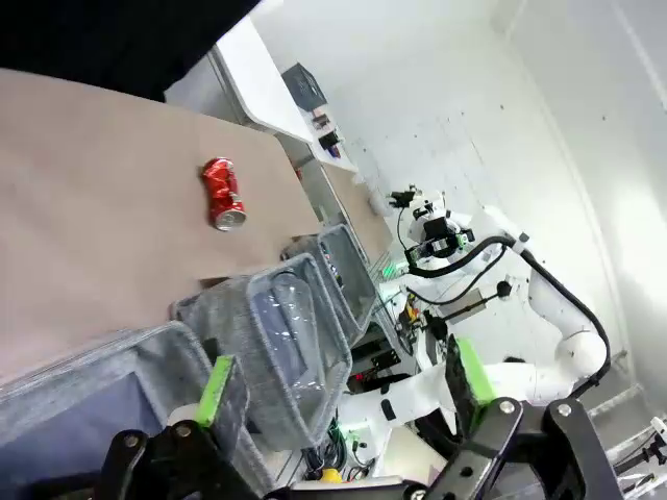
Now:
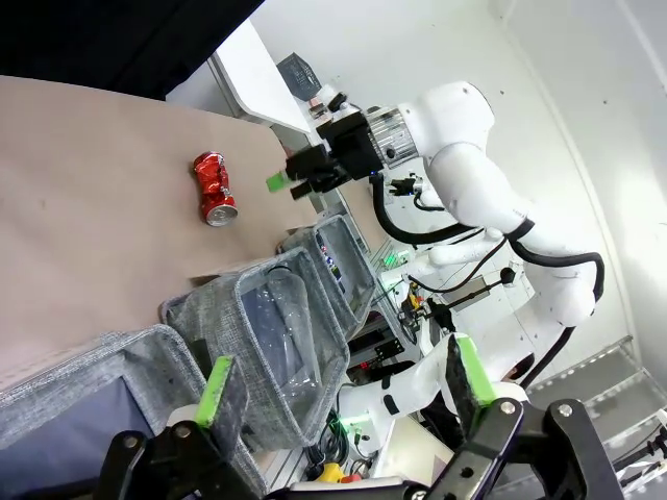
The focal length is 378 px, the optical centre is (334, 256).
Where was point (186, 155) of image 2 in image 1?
[195, 160]
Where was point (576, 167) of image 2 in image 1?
[574, 183]
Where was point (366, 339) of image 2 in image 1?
[362, 349]
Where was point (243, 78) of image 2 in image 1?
[250, 86]
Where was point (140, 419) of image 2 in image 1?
[149, 415]
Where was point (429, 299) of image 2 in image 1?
[426, 311]
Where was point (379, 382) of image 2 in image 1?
[378, 390]
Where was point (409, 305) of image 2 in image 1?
[406, 317]
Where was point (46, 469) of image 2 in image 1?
[56, 461]
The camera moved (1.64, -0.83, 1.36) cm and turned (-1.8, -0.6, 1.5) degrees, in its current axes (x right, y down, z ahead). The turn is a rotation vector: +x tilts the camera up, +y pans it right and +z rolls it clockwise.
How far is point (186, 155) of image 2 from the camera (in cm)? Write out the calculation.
In image 1: (195, 160)
Lens distortion: too large to triangulate
Depth by eye ≈ 61.1 cm
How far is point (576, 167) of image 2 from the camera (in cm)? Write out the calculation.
In image 1: (574, 183)
Lens distortion: too large to triangulate
Depth by eye ≈ 273.9 cm
